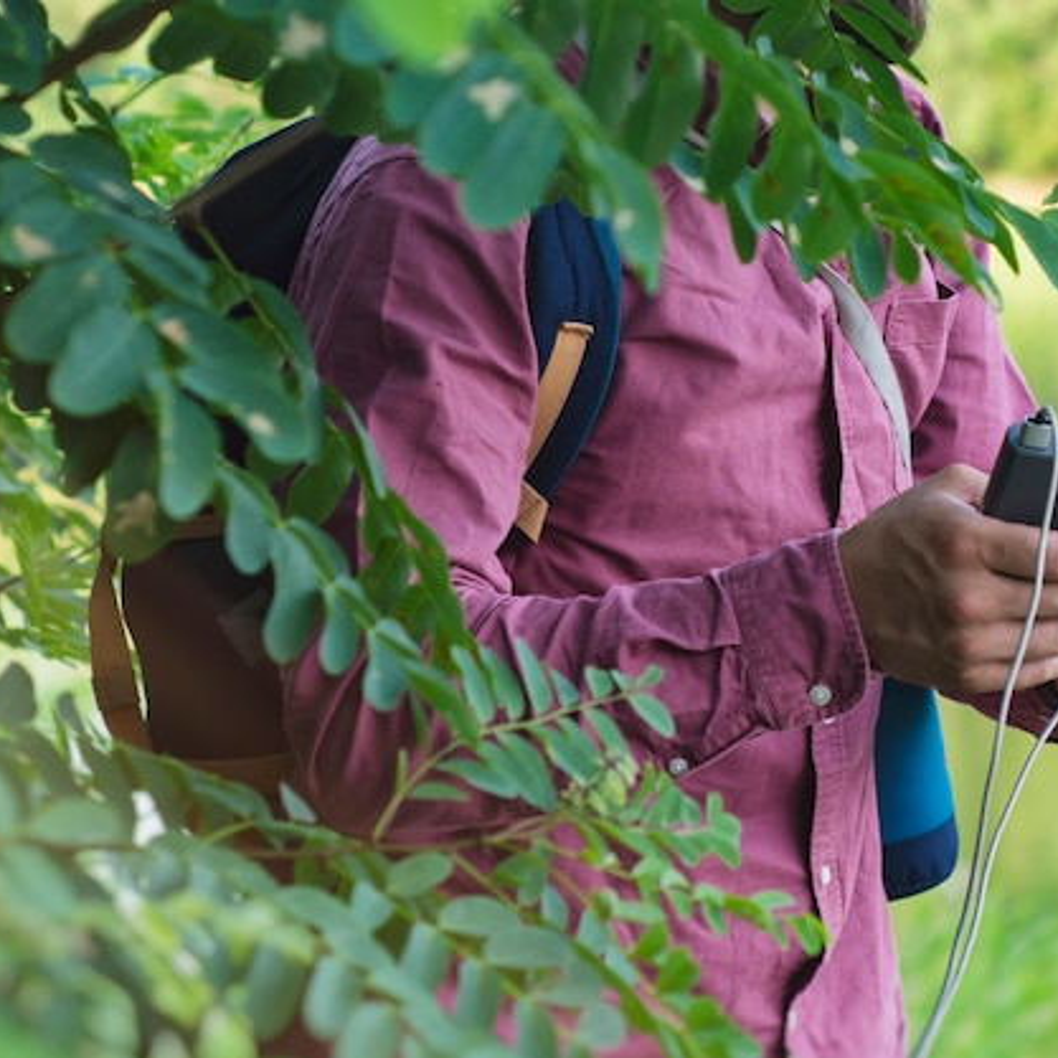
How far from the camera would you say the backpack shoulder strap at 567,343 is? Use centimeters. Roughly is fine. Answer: 171 centimeters
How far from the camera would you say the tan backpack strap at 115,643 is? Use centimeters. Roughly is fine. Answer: 171 centimeters
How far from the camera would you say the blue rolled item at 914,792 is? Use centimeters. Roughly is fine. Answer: 197 centimeters
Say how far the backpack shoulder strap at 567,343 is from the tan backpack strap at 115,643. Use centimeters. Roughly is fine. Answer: 26 centimeters
